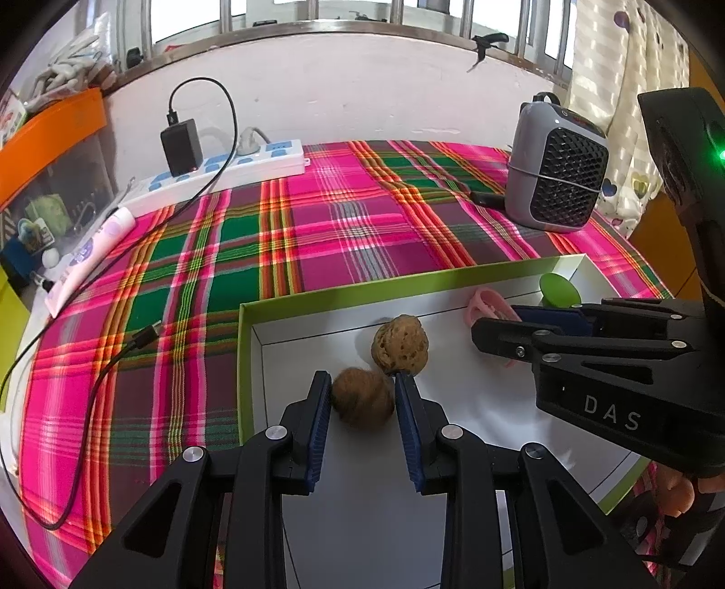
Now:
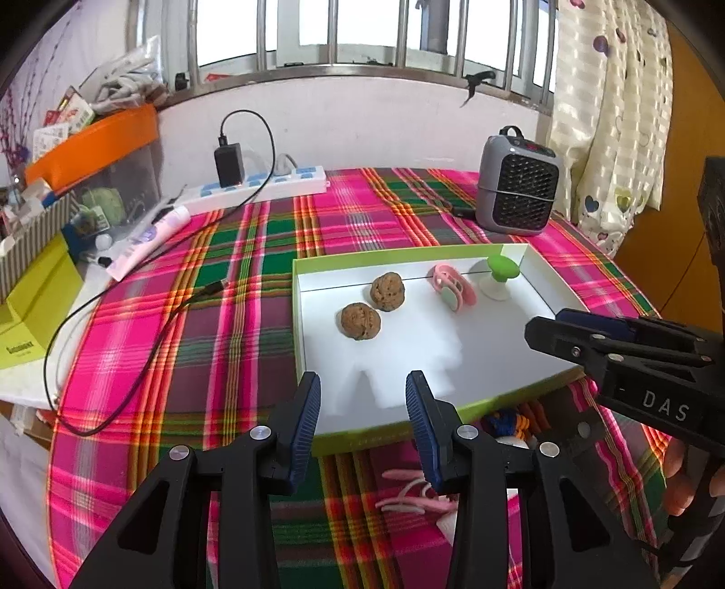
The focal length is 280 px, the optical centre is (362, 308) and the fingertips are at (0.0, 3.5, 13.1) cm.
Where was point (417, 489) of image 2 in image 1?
out of view
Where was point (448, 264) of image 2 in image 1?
[490, 289]
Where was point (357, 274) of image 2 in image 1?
[347, 314]
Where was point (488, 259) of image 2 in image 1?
[540, 280]
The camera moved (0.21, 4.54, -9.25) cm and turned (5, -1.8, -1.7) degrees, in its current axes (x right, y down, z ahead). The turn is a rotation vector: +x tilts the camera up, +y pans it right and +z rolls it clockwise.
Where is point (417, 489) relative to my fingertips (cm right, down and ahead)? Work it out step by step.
In image 1: out of view, so can't triangulate
Depth ~ 12.6 cm
Right of the camera ~ 3.0 cm
Down from the camera ~ 9.8 cm
From the fingertips = (right, down, depth) - fingertips = (3.0, 9.8, 12.6) - (0.0, 3.5, 13.1) = (3.0, 6.3, -0.5) cm
Between the fingers? no
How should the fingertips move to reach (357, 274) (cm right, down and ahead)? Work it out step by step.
In image 1: (347, 314)
Lens distortion: small
With the camera's turn undone = (347, 314) rotated by (-5, 1.8, 1.7) degrees = (355, 338)
Parallax in y = 338 - 274 = 64 px
Pixels from centre = 338 - 308 = 30 px
Depth = (focal length * move down - pixels from centre * move ahead) / parallax = (280 * 4.54 - 30 * (-9.25)) / 64 = (1271.2 - (-277.5)) / 64 = 1548.7 / 64 = 24.2 cm
Right of the camera = (x - centre x) * depth / focal length = (357 - 362) * 24.2 / 280 = -0.4 cm
Down from the camera = (y - centre y) * depth / focal length = (274 - 308) * 24.2 / 280 = -2.9 cm
From the fingertips = (right, down, depth) - fingertips = (-0.4, -2.9, 24.2) - (0.0, 3.5, 13.1) = (-0.4, -6.4, 11.1) cm
Between the fingers? no
